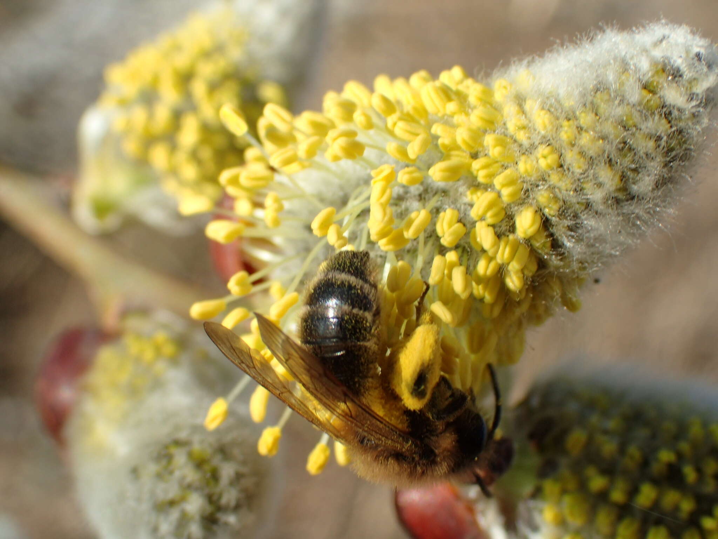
Checking: how far is the yellow pollen cluster seen at column 445, row 204 from my camera right now in mm? Just the number.
40
what is distance between the yellow pollen cluster seen at column 445, row 204 and the honey bee seen at column 370, row 382
Report lengths in mm. Just the number.
8
